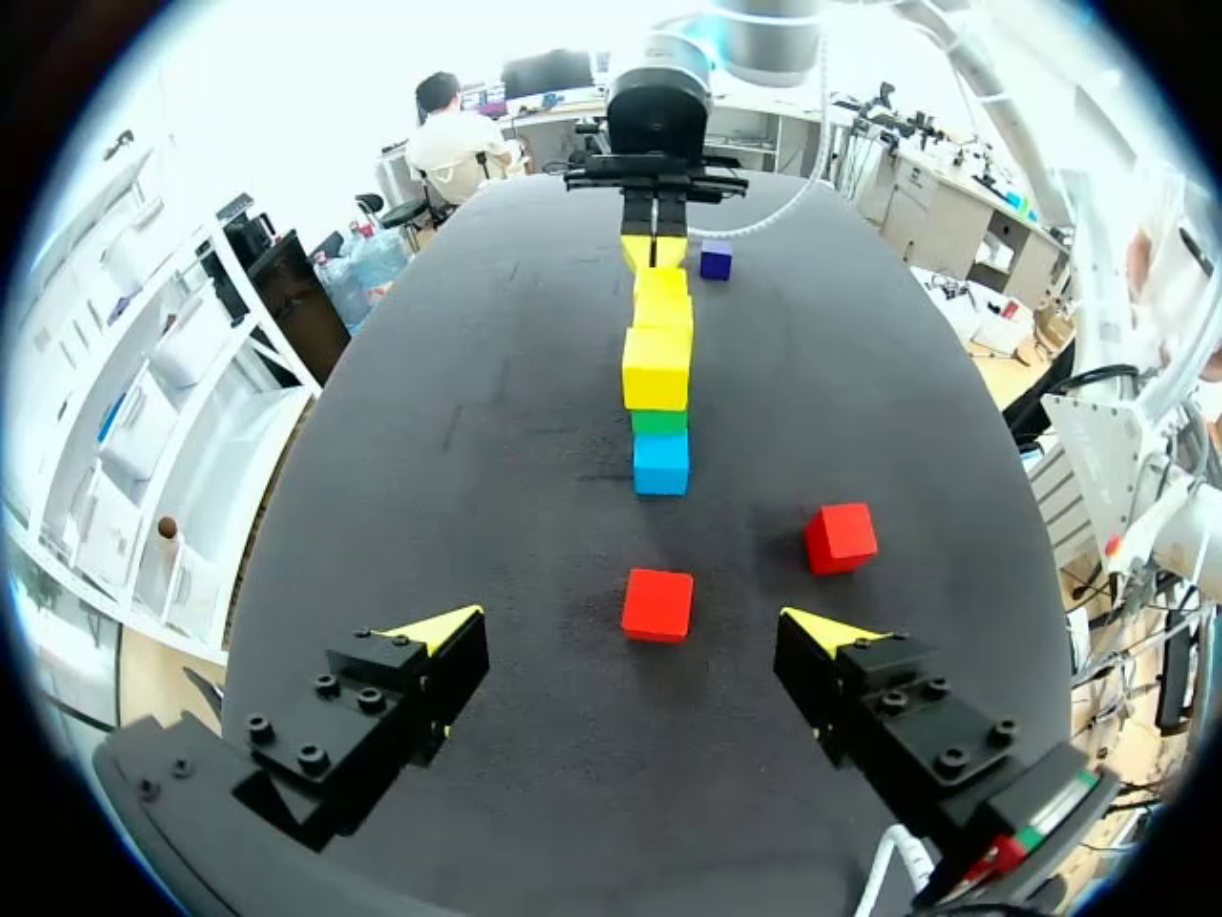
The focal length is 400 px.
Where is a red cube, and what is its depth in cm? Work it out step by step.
Pixel: (659, 597)
Endpoints: (624, 602), (691, 610)
Span in pixels = √((691 − 624)² + (610 − 602)²) = 67 px
Real span ≈ 3.1 cm
Distance = focal length × real span ÷ span in pixels = 400 × 3.1 ÷ 67 = 18.5 cm
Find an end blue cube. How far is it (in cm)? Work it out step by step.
Pixel: (659, 453)
Endpoints: (661, 434), (661, 493)
Span in pixels = 493 − 434 = 59 px
Real span ≈ 3.5 cm
Distance = focal length × real span ÷ span in pixels = 400 × 3.5 ÷ 59 = 23.7 cm
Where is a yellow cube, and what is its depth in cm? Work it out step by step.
Pixel: (655, 367)
Endpoints: (656, 329), (656, 409)
Span in pixels = 409 − 329 = 80 px
Real span ≈ 3.9 cm
Distance = focal length × real span ÷ span in pixels = 400 × 3.9 ÷ 80 = 19.5 cm
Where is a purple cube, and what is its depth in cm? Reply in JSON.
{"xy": [715, 253], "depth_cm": 34.3}
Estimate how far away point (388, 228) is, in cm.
161.2
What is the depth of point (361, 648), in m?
0.063
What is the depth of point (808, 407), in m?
0.276
